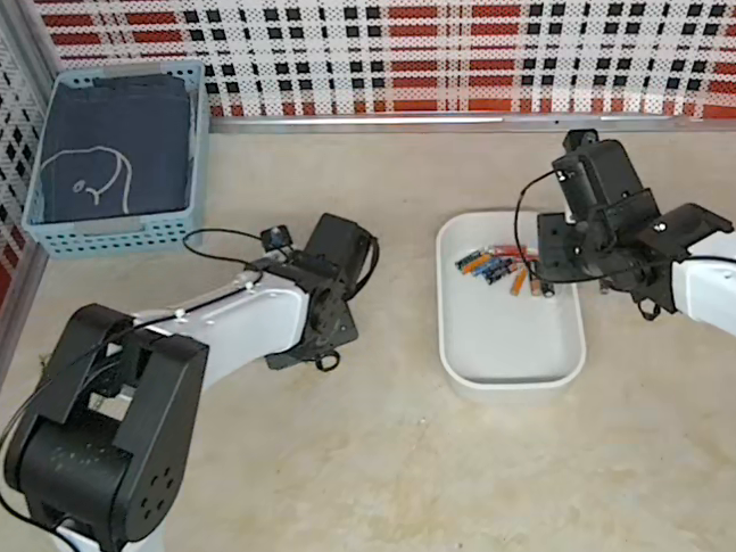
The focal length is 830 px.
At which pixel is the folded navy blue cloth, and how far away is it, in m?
(114, 149), 1.095 m
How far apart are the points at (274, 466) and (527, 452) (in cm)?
27.7
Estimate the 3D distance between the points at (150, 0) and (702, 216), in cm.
80.2
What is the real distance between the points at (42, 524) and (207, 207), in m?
0.659
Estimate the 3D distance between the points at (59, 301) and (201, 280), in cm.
18.2
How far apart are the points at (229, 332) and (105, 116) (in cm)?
69.1
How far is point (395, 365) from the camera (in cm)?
98.8
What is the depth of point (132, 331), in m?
0.549
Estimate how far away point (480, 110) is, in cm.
129.9
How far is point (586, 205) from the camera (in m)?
0.723
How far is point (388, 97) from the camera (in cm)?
127.5
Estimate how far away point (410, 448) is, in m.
0.920
